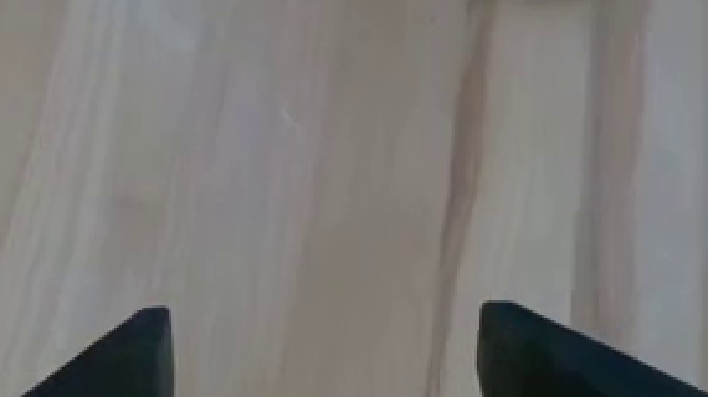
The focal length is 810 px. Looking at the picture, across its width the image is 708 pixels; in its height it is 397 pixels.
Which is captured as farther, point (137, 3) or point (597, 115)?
point (597, 115)

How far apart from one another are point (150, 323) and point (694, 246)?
252 mm

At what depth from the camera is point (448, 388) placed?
0.878ft

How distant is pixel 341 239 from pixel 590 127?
10.4 centimetres

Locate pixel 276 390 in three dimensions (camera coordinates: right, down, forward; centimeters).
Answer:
(-2.5, 6.1, 25.3)

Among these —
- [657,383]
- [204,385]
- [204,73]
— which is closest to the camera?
[657,383]

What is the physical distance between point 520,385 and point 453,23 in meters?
0.224

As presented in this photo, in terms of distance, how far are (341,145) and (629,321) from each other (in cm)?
11.6

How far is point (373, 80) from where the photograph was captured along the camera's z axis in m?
0.289

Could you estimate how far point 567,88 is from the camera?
30.8 centimetres

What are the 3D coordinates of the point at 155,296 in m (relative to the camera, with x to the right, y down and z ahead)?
(-0.064, 0.031, 0.251)

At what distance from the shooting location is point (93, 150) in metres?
0.258

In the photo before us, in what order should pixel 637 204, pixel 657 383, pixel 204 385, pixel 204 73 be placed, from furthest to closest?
pixel 637 204 → pixel 204 73 → pixel 204 385 → pixel 657 383

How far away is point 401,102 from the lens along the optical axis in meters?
0.289

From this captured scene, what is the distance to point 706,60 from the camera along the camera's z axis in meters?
0.326

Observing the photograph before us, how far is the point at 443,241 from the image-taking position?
28.0 cm

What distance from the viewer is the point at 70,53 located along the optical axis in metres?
0.263

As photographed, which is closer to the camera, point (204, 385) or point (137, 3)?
point (204, 385)

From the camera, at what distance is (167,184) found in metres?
0.261

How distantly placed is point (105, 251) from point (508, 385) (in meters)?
0.181

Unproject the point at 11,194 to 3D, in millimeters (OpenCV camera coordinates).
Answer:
(-111, -1, 248)

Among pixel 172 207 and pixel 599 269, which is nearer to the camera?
pixel 172 207

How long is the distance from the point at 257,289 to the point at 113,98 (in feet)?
0.264
